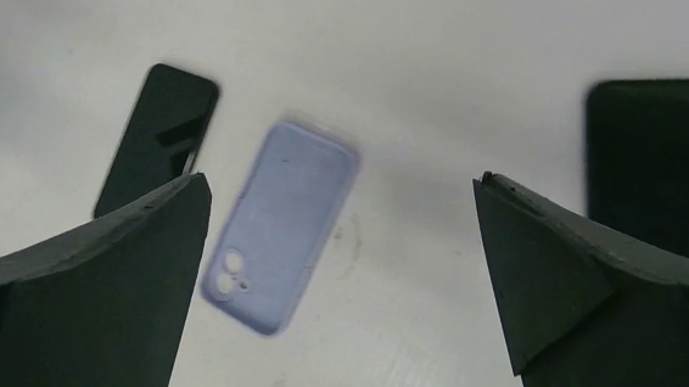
Query: how far in front of the tool tip is the pale lilac soft-plastic phone case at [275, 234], along the approach
I need it in centimeters.
Result: 8.3 cm.
Query: Does the end effector need a leftward or rightward shift to align with the pale lilac soft-plastic phone case?
Result: Left, I think.
